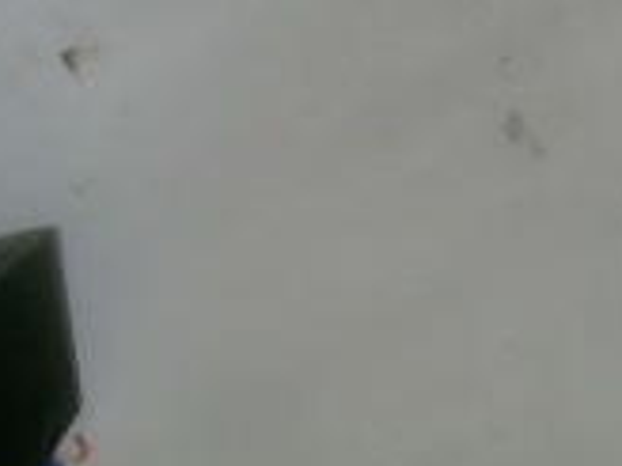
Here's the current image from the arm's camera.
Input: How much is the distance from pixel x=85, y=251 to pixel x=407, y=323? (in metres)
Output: 0.11 metres
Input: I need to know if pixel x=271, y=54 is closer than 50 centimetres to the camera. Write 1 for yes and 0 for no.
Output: 1
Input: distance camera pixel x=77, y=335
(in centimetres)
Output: 29 centimetres
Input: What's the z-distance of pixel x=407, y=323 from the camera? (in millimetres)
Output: 272 millimetres
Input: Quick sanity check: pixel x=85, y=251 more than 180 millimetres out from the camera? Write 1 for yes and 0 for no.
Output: 1
